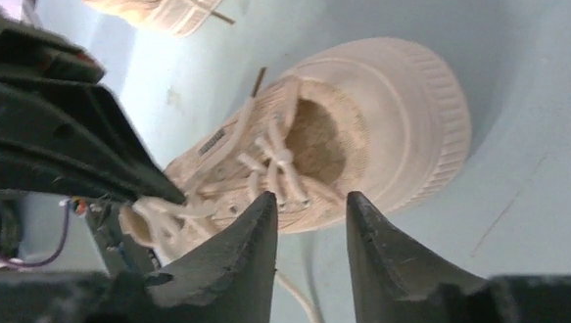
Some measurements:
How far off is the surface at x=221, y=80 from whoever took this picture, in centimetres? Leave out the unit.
34.9
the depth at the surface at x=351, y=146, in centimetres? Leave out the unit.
21.1
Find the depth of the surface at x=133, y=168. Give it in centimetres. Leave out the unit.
22.2
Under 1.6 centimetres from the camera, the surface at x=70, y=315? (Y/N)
N.
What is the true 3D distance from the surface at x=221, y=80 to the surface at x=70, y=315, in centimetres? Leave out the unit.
32.6
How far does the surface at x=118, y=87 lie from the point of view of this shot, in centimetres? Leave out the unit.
49.2
